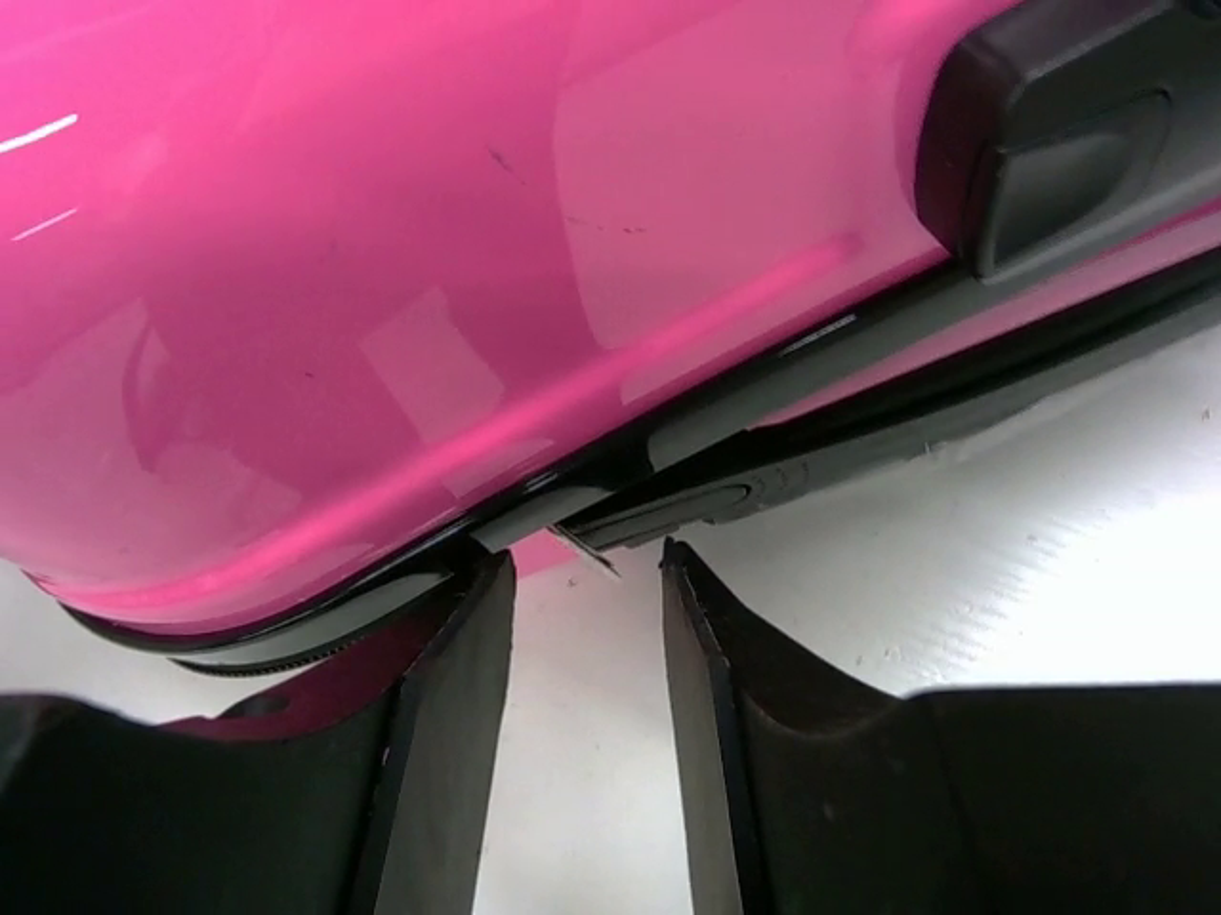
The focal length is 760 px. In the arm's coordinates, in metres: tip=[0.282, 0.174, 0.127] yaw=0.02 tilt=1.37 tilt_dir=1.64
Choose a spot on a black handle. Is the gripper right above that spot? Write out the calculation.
Black handle: pixel (1059, 134)
Spot straight below the gripper: (587, 560)
Error right in the picture: about 0.077 m
Error up in the picture: about 0.018 m
Picture right, in the arm's axes = (cos(yaw), sin(yaw)) = (cos(0.02), sin(0.02)) = (1.000, 0.020)
Picture up, in the arm's axes = (-sin(yaw), cos(yaw)) = (-0.020, 1.000)
Move = error right * picture right + error up * picture up = 0.077 * (1.000, 0.020) + 0.018 * (-0.020, 1.000) = (0.077, 0.020) m
Target = tip + move = (0.282, 0.174) + (0.077, 0.020) = (0.359, 0.194) m
Length of the move = sqrt(0.077^2 + 0.020^2) = 0.080 m
Lined up (within 0.02 m)? 0.080 >= 0.02, so no
